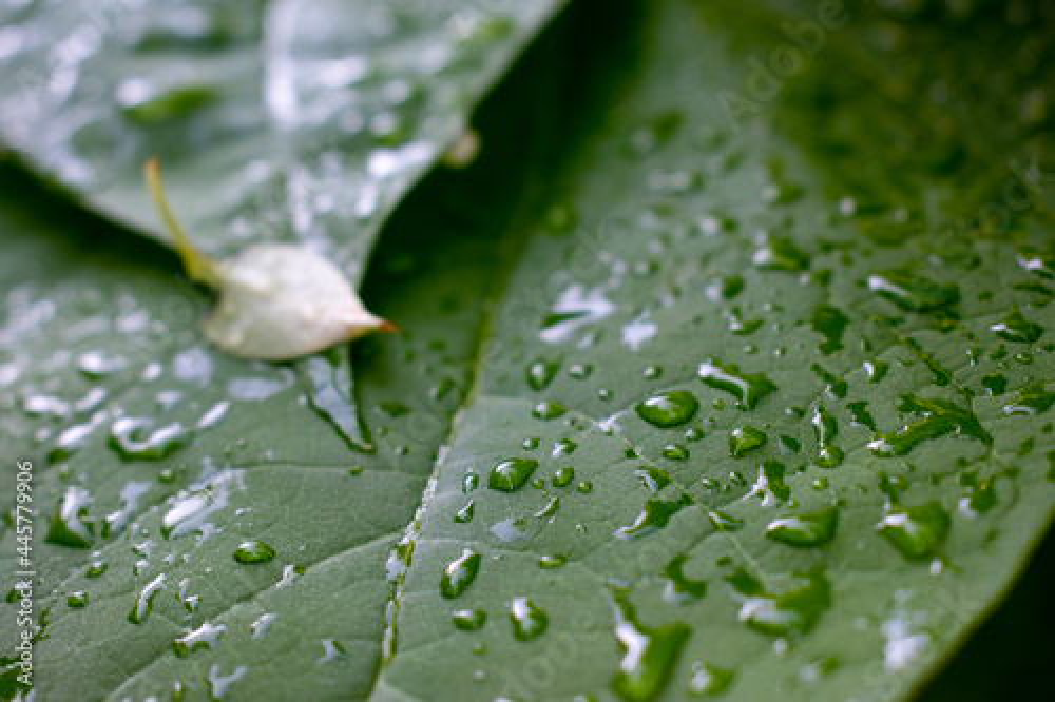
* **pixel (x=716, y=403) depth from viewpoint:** 3.0 inches.
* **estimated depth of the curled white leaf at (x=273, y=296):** 3.5 inches.
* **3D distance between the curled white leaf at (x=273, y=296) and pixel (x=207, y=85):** 1.1 inches.
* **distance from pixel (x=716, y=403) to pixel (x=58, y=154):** 2.6 inches.
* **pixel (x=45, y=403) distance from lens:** 3.5 inches.
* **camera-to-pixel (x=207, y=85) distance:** 4.1 inches.
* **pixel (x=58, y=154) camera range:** 4.0 inches.
